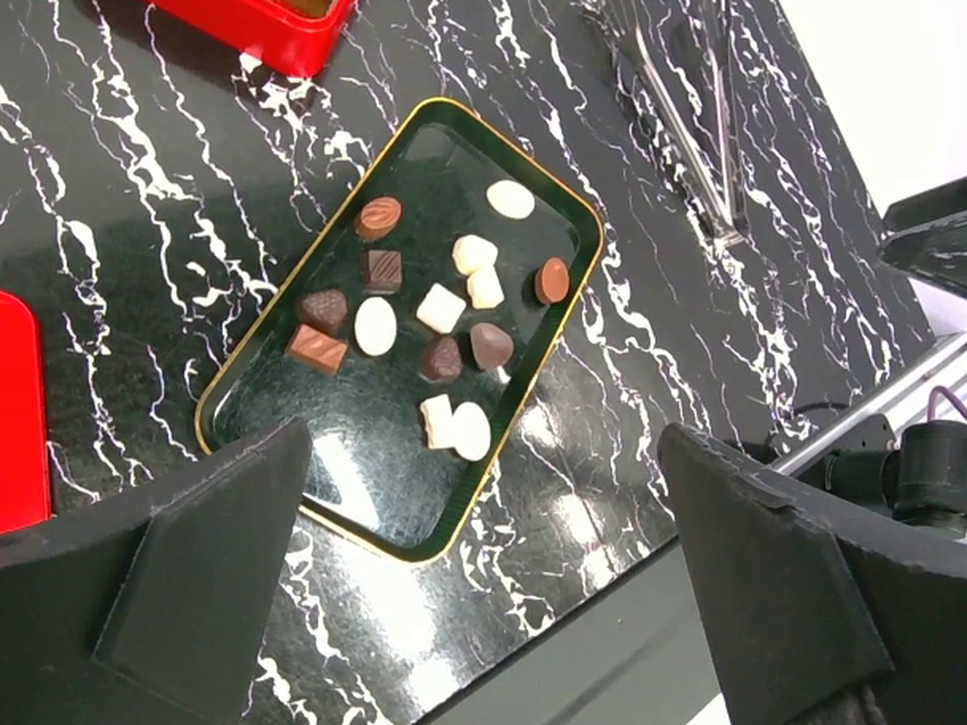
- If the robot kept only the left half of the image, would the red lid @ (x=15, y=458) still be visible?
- yes
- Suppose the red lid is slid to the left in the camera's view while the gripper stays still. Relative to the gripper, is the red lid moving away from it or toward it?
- away from it
